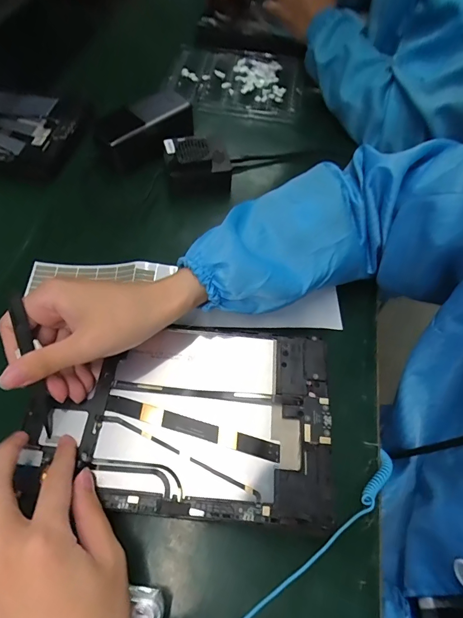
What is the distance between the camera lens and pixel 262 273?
30.0 centimetres

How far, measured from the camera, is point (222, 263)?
0.288 m

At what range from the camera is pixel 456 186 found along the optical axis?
0.838ft

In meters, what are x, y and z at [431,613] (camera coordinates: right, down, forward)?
(0.151, 0.230, 0.272)

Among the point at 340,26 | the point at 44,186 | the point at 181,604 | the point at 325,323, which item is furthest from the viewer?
the point at 340,26

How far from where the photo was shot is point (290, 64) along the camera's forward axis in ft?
1.975

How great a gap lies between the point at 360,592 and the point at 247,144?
548 mm

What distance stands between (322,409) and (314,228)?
0.155m

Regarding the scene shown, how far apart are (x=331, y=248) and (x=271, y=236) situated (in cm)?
5.3

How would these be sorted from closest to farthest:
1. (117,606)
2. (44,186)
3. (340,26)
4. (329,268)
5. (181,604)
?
(117,606) → (181,604) → (329,268) → (44,186) → (340,26)

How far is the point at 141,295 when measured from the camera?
28.2 cm

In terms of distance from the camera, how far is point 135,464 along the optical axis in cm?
26.9

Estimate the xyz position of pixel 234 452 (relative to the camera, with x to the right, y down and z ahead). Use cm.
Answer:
(0.2, 11.0, 27.5)

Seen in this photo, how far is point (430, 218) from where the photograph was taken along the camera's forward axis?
0.271 meters

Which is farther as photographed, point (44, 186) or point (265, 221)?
point (44, 186)

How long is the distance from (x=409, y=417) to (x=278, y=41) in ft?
2.224

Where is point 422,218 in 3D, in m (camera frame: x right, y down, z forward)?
(0.147, -0.070, 0.277)

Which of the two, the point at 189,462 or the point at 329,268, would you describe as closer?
the point at 189,462

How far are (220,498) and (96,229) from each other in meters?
0.340

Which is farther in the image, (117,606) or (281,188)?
(281,188)

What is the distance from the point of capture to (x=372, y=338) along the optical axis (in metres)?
0.359

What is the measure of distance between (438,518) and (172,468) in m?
0.210

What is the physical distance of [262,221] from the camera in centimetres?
32.8
